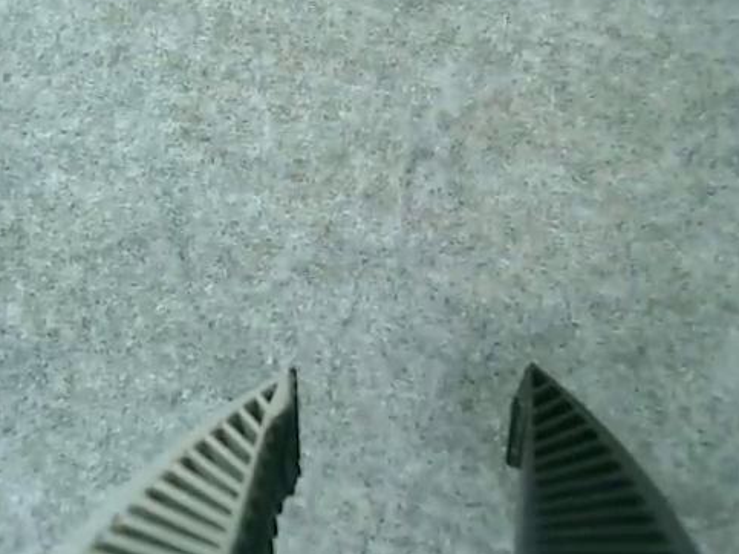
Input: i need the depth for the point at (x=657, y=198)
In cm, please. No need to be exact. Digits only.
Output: 20
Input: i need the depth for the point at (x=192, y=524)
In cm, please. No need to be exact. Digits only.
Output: 9
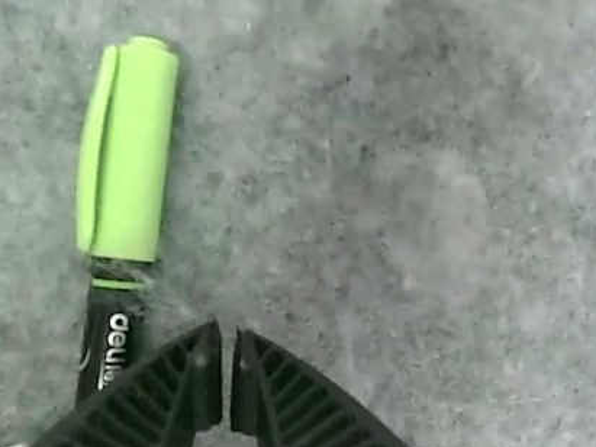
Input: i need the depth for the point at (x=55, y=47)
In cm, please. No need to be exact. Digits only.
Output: 12
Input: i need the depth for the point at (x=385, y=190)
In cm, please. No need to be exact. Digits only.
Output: 14
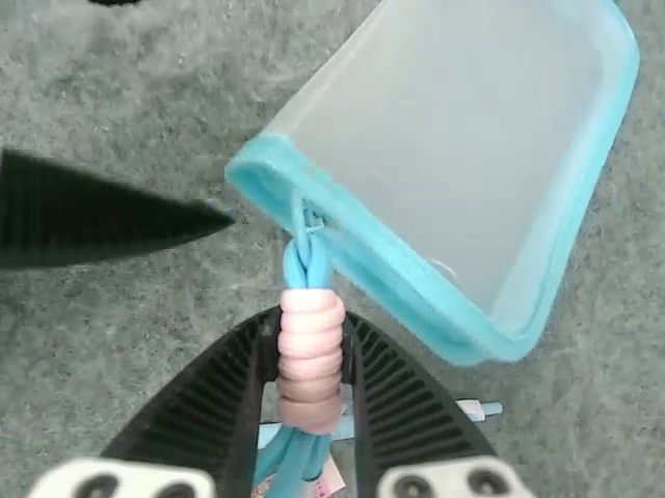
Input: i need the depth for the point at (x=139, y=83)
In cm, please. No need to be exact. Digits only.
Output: 21
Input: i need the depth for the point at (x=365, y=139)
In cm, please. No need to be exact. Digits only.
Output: 22
